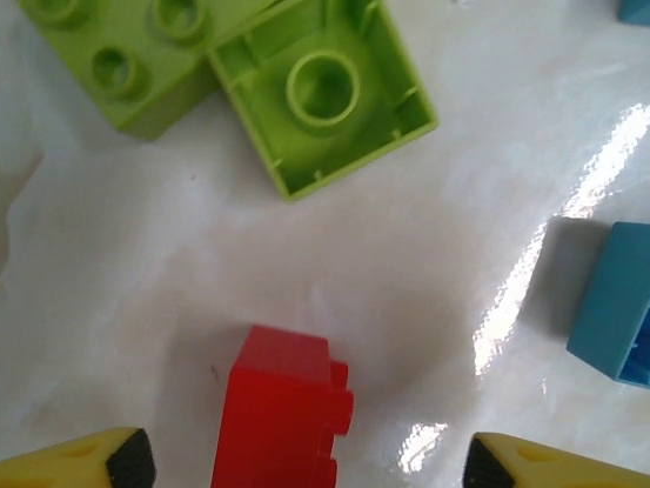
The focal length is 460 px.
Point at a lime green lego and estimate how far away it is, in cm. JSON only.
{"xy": [317, 75], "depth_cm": 8.9}
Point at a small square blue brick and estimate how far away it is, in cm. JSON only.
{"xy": [629, 334], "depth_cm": 9.1}
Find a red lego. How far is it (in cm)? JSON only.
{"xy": [289, 401], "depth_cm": 8.8}
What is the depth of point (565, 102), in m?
0.10
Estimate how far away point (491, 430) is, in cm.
11.9
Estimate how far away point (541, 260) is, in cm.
11.1
